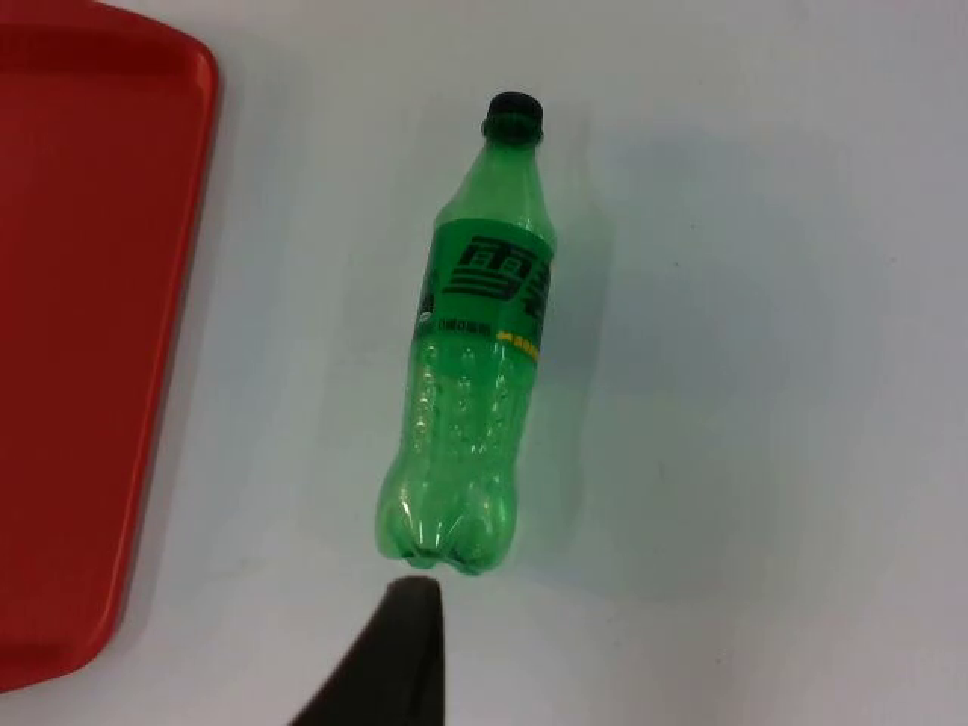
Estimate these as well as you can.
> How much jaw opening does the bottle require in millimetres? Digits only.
58
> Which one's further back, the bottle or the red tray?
red tray
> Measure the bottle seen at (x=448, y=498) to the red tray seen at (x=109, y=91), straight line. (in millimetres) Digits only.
330
